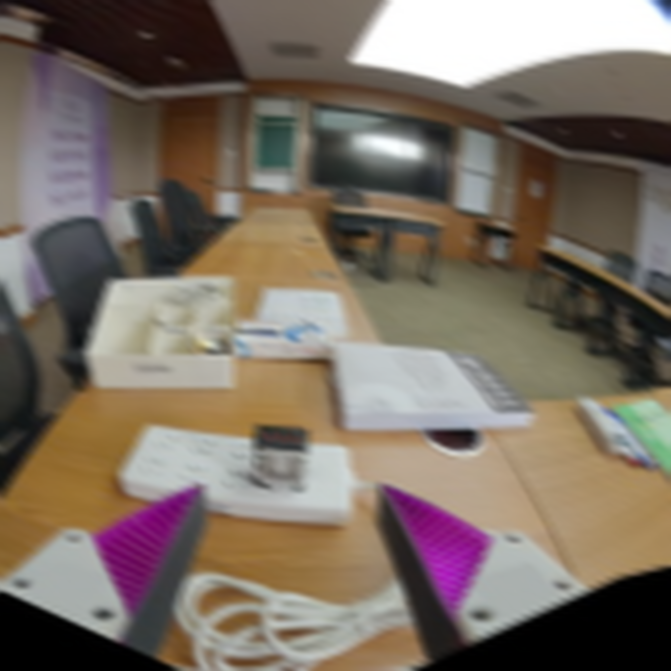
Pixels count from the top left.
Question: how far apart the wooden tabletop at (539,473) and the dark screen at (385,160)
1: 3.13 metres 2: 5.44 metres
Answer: 2

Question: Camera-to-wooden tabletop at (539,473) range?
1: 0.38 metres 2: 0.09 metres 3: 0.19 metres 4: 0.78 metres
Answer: 1

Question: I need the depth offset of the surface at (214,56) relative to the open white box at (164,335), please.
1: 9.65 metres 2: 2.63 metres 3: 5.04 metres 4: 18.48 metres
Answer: 2

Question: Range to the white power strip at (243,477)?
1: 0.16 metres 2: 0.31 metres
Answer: 2

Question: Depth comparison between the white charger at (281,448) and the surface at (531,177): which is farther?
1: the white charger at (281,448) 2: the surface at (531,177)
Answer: 2

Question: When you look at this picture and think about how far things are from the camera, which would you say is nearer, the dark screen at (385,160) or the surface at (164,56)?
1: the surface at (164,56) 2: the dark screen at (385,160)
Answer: 1

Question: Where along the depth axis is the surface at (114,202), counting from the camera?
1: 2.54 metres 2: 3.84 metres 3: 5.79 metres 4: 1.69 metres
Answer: 2

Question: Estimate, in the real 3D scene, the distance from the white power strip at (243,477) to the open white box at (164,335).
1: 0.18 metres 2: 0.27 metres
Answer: 2

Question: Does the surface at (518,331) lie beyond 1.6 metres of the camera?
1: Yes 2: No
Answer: 1

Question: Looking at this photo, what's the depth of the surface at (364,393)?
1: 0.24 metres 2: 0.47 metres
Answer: 2

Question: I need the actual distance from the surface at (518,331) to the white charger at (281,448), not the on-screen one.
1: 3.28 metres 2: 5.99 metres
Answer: 1

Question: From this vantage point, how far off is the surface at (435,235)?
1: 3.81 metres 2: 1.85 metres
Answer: 1

